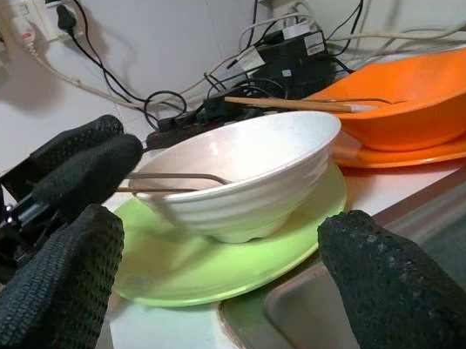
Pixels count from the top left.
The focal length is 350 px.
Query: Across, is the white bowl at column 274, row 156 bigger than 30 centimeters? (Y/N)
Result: N
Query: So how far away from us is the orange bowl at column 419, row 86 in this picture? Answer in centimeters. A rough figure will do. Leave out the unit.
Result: 37
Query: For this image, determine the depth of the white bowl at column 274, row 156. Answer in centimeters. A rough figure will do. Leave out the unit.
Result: 30
